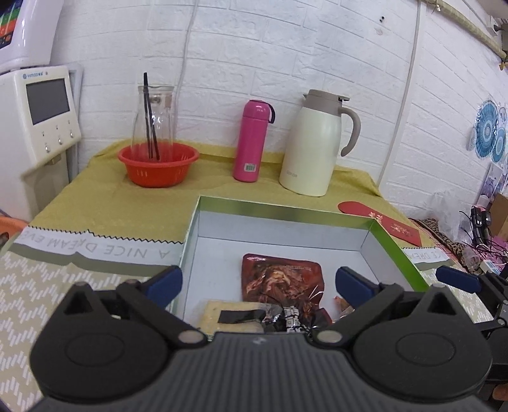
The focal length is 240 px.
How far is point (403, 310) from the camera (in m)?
0.077
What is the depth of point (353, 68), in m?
0.548
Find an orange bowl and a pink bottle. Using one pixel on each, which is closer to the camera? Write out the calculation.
Orange bowl: at (158, 166), depth ≈ 40.9 cm
Pink bottle: at (254, 141), depth ≈ 53.9 cm
Comparison: 40.9 < 53.9
Closer: orange bowl
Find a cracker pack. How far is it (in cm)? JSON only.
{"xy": [228, 318], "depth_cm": 20.3}
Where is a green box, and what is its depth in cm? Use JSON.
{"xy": [393, 251], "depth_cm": 30.0}
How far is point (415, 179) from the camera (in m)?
0.778
